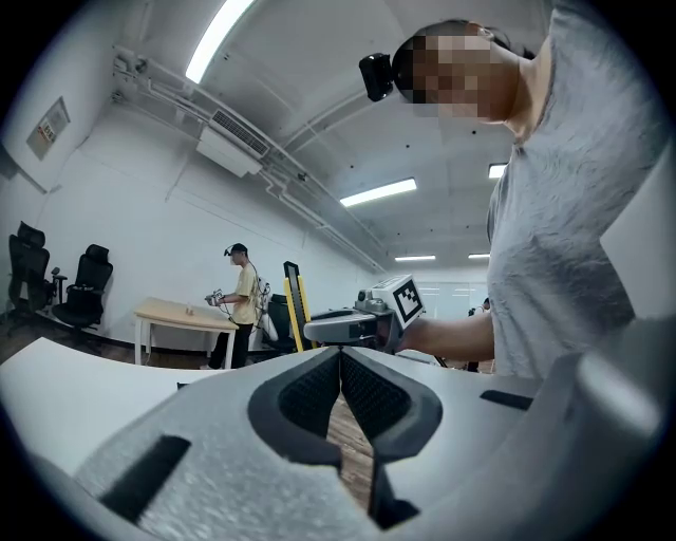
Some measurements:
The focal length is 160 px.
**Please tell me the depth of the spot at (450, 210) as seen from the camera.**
2.99 metres, roughly.

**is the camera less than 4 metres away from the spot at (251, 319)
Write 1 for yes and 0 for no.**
1

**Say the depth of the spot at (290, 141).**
1.92 metres.

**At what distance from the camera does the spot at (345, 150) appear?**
Roughly 2.22 metres.

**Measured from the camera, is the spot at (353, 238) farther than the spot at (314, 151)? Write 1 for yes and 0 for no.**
1

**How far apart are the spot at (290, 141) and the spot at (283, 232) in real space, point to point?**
About 1.65 metres, straight-line.

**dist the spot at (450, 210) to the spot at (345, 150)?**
It's about 2.55 metres.

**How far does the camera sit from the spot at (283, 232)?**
3.02 metres from the camera.

